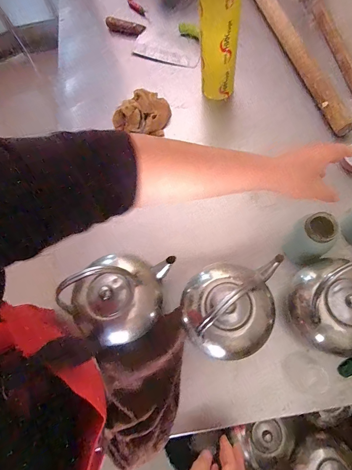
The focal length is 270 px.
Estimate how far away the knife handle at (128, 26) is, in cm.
76.1
